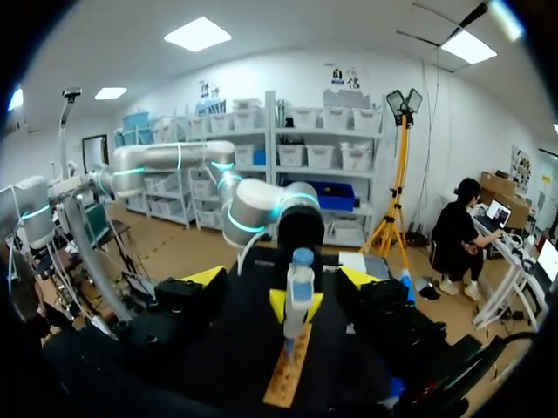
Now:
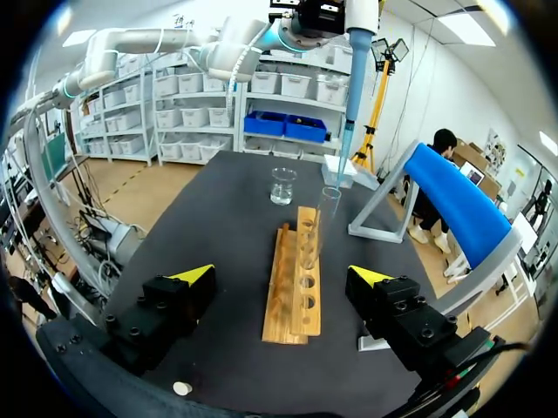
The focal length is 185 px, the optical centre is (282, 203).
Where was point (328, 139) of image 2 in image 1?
[357, 206]
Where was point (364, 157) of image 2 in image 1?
[392, 220]
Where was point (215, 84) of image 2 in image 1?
[245, 159]
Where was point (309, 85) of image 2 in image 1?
[334, 155]
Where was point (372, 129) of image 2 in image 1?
[399, 189]
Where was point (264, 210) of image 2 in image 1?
hidden
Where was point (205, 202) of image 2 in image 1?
[234, 304]
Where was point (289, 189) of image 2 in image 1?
hidden
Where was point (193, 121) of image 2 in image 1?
hidden
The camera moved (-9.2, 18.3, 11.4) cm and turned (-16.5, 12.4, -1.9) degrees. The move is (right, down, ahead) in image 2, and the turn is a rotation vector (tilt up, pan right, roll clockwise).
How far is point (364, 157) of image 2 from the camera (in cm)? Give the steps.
In image 1: (392, 220)
Lens distortion: too large to triangulate
Estimated depth: about 169.8 cm
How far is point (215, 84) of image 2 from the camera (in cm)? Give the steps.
In image 1: (245, 159)
Lens distortion: too large to triangulate
Estimated depth: about 157.6 cm
